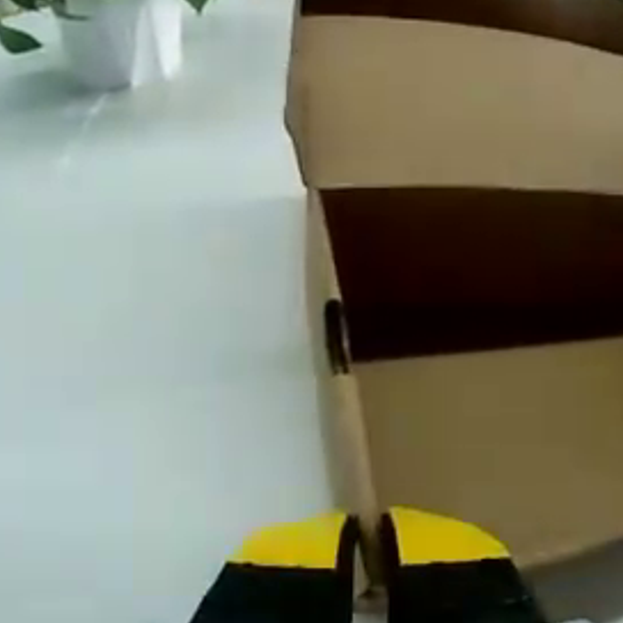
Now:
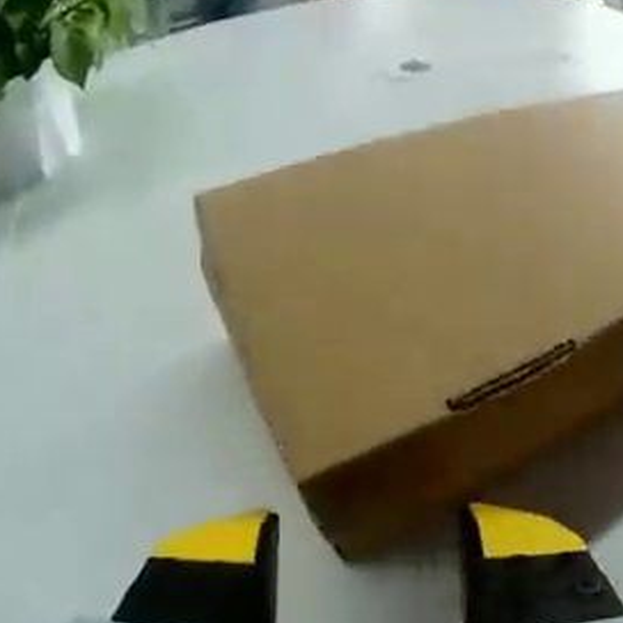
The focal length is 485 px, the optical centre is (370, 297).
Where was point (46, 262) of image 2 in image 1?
[113, 177]
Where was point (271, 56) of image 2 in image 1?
hidden
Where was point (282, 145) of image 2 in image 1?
hidden
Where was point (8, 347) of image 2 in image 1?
[48, 256]
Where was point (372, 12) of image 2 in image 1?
hidden
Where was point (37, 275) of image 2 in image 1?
[100, 189]
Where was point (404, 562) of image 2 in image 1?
hidden
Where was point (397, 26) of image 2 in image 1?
hidden
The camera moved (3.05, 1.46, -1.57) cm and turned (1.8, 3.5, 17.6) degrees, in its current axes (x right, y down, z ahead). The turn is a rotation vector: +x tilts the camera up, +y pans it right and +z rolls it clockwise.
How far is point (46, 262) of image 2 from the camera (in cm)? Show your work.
Match in image 1: (113, 177)
Lens distortion: too large to triangulate
Estimated depth ≈ 34.1 cm
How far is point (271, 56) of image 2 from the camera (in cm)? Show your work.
Match in image 1: hidden, so can't triangulate
Estimated depth ≈ 65.6 cm
